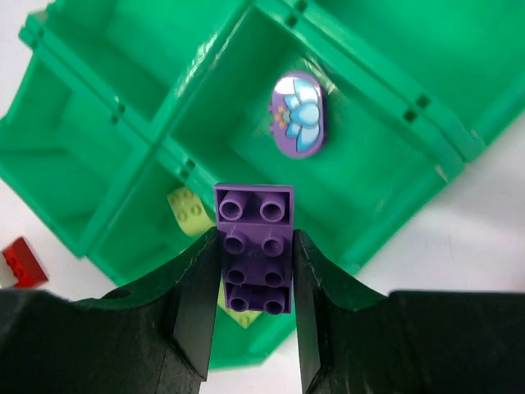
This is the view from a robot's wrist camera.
> To wedge a folded napkin into the gap between the purple brick seen at (254, 212) and the red brick seen at (22, 263), which side of the purple brick seen at (254, 212) should it go against, from the camera's view: left or right?
left
> If a cover slid in from the right edge of the image, would the purple brick seen at (254, 212) be hidden before or after the red brick seen at (22, 263)?
before
> Of the purple brick seen at (254, 212) and the red brick seen at (22, 263), is the purple brick seen at (254, 212) the one that isn't nearer the camera?
no
